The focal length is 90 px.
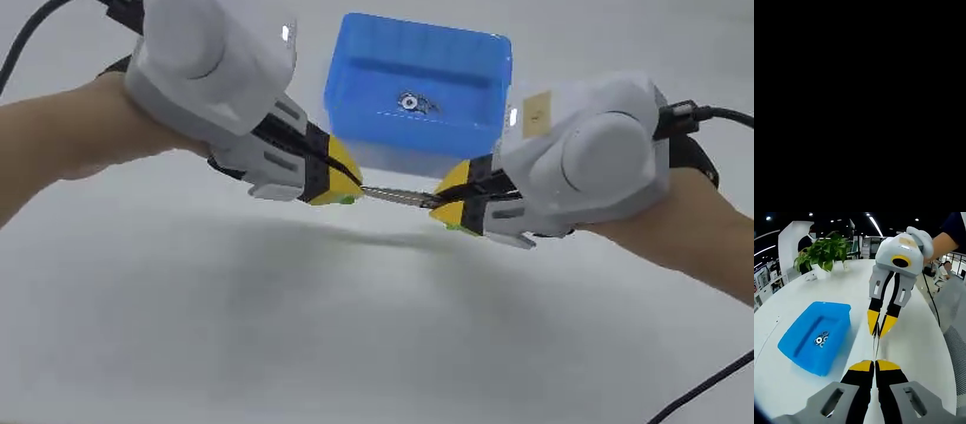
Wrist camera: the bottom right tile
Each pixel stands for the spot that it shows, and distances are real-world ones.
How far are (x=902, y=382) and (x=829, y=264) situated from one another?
0.61m

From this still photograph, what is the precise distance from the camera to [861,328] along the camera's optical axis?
23.5cm

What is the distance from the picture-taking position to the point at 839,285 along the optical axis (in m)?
0.47

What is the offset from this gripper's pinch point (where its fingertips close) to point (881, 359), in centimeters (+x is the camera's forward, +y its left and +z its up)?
(5.4, -2.1, -2.2)

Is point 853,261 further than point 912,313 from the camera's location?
Yes

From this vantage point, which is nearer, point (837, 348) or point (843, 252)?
point (837, 348)

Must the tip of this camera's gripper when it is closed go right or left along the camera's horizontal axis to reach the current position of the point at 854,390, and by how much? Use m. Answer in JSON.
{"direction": "left", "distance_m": 0.025}

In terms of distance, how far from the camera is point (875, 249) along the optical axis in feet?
16.03

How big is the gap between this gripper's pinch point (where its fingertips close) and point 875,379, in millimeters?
61

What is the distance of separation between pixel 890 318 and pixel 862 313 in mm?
132

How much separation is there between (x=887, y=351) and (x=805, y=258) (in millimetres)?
654

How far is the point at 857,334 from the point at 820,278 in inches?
23.15

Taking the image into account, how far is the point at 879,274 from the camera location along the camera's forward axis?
6.05 inches

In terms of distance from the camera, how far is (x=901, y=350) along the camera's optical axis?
176mm

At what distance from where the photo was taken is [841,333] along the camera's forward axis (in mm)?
198

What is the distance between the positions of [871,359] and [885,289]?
0.14 meters

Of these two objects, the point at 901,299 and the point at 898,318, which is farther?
the point at 898,318

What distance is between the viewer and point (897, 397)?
38 mm

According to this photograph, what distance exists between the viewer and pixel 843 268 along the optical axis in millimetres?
822

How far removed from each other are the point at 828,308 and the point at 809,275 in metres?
0.58

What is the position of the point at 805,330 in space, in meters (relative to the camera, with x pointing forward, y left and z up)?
(0.220, 0.149, -0.032)

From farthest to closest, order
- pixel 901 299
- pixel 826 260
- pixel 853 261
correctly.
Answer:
1. pixel 853 261
2. pixel 826 260
3. pixel 901 299

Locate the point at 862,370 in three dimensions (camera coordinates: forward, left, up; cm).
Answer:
(8.2, 0.0, -5.2)

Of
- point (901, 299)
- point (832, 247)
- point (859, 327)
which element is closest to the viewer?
point (901, 299)

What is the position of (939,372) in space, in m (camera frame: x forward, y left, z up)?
(0.117, -0.163, -0.118)

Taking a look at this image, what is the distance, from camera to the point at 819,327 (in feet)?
0.79

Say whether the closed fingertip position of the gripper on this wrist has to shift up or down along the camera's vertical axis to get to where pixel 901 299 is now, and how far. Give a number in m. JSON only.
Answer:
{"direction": "up", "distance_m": 0.093}
